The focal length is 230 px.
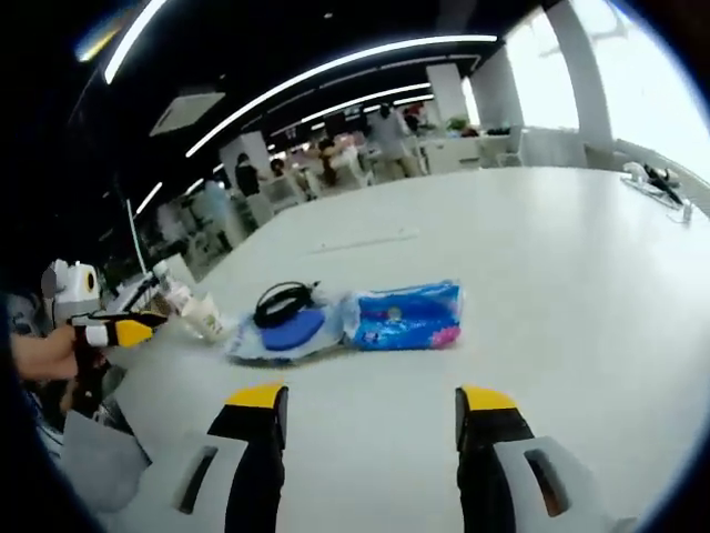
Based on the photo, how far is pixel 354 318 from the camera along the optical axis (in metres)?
0.290

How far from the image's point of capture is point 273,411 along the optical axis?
0.076 metres

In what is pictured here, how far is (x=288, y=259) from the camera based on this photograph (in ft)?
1.915

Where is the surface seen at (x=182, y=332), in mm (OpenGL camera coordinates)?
(-453, -136, -437)

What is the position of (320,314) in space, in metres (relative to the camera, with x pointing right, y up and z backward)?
(-0.068, -0.055, -0.338)

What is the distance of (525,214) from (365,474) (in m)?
0.560

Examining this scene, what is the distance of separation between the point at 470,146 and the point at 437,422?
133.11 inches

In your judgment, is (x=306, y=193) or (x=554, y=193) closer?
(x=554, y=193)

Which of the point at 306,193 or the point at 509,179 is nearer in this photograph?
the point at 509,179

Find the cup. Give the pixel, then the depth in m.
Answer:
[205, 318], 0.343 m

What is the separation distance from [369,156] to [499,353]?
3.041 meters

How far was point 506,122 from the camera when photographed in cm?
345.1

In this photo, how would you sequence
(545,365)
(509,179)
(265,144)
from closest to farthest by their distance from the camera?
(545,365), (509,179), (265,144)

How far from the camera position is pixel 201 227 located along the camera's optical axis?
3.944 meters

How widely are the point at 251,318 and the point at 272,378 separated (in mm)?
141

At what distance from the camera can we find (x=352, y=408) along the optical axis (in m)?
0.213

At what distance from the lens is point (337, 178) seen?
7.706 feet

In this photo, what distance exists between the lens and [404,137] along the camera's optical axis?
231.8 centimetres

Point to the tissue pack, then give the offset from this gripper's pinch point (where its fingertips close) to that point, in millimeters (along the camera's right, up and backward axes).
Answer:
(404,314), offset (36, 9, -159)
